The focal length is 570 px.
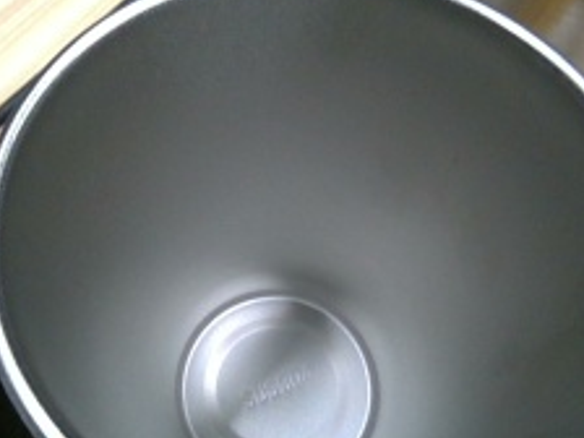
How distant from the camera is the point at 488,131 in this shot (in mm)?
87

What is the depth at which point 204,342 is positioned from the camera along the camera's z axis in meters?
0.135

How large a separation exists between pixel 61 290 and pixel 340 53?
2.16 inches

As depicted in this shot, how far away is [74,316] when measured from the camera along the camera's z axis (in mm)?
78

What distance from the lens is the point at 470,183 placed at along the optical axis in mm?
93

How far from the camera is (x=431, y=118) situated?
0.092 m

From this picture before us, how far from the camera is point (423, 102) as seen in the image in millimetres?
92

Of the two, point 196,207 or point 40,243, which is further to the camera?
point 196,207

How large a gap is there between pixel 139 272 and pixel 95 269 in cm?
1.4

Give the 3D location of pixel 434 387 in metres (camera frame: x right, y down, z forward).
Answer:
(0.026, 0.030, 0.104)

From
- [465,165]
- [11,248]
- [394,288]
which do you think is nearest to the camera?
[11,248]

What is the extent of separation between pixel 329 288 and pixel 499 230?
0.165 feet

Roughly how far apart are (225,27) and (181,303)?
61 mm

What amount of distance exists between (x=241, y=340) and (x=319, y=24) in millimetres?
82

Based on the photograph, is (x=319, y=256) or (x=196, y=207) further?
(x=319, y=256)

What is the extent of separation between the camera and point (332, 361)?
13.9 cm

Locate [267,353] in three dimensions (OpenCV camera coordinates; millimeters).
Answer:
(-6, 34, 141)

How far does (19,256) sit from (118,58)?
0.102 ft

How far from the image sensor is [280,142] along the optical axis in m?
0.102

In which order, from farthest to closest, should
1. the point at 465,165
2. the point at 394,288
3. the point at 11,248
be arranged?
the point at 394,288, the point at 465,165, the point at 11,248

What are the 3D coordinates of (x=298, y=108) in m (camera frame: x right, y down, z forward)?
(0.001, -0.019, 0.097)

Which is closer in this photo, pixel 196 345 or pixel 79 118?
pixel 79 118

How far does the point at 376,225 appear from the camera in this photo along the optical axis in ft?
0.366
